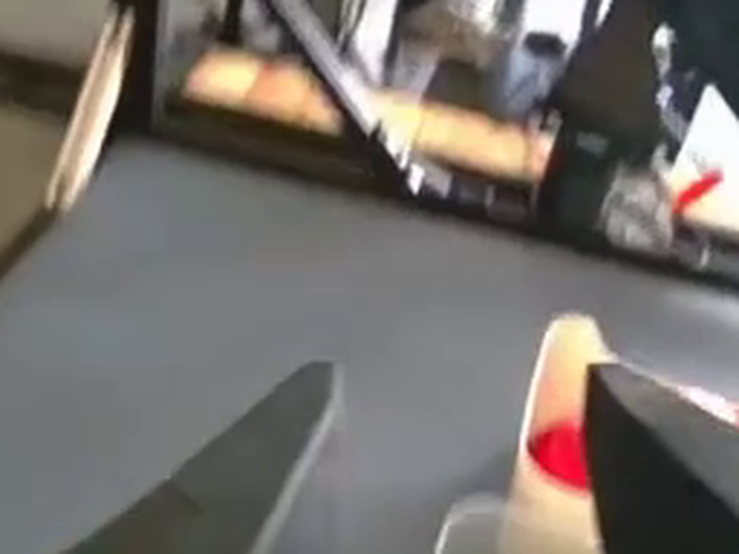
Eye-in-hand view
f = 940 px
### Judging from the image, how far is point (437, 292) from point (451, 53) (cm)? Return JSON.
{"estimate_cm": 162.0}

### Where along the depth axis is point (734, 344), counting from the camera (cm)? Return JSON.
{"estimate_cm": 69.8}

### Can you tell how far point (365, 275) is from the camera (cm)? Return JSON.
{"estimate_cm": 68.9}

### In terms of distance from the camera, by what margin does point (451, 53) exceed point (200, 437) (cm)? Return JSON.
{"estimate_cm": 166.8}

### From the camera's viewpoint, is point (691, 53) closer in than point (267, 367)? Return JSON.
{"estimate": true}

